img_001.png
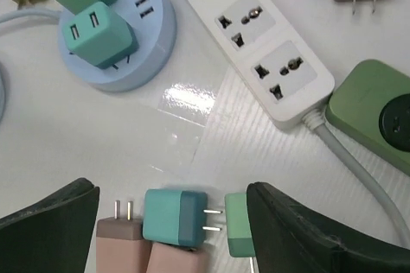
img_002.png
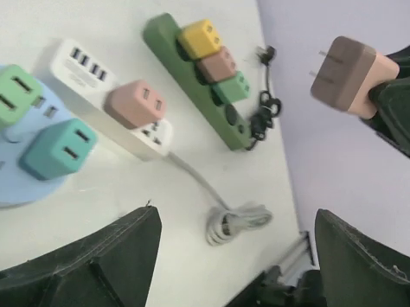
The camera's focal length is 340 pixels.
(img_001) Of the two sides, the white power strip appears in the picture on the right.
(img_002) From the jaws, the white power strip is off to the left as seen in the photo.
